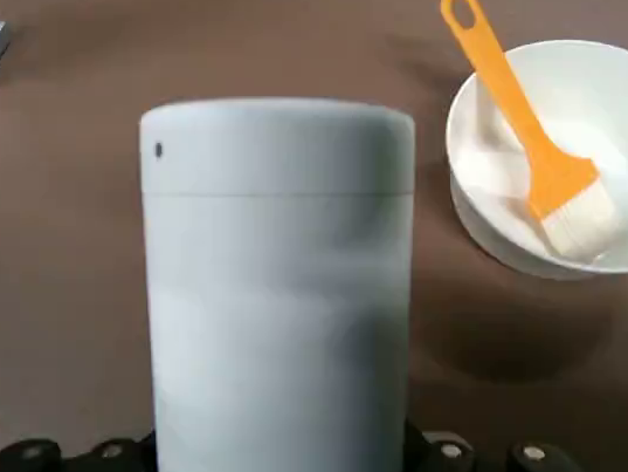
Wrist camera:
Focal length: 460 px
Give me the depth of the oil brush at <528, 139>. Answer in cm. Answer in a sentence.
Measured from the camera, the oil brush at <528, 139> is 21.5cm away.
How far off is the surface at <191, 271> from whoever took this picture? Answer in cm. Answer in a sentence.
Along the camera's viewing axis, the surface at <191, 271> is 7.8cm out.
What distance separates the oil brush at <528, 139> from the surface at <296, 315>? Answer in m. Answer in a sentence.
In the real scene, the oil brush at <528, 139> and the surface at <296, 315> are separated by 0.184m, point to point.
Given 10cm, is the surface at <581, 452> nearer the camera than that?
no
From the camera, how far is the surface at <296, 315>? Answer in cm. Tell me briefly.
From the lens, the surface at <296, 315> is about 7.6cm away.
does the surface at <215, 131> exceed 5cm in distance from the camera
yes
